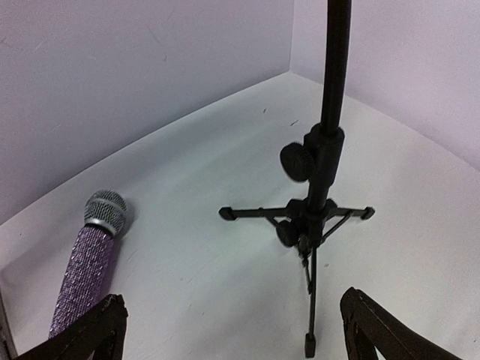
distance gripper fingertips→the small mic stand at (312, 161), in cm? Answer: 9.0 cm
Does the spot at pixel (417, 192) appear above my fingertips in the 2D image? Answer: yes
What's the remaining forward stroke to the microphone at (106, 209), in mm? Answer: 152 mm
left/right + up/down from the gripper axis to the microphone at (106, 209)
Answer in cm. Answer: 13.5 cm to the left and 5.1 cm down
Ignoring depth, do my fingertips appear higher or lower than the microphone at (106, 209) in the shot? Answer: lower
